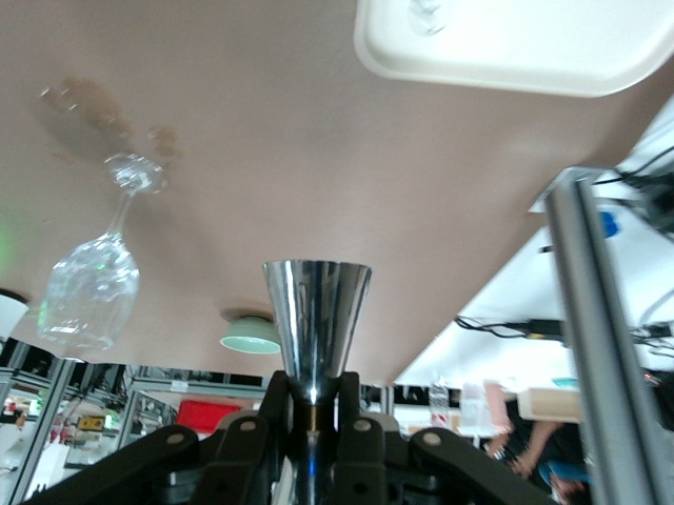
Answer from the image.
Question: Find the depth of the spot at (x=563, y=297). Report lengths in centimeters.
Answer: approximately 39.1cm

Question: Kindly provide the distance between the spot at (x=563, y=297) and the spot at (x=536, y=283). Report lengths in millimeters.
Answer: approximately 291mm

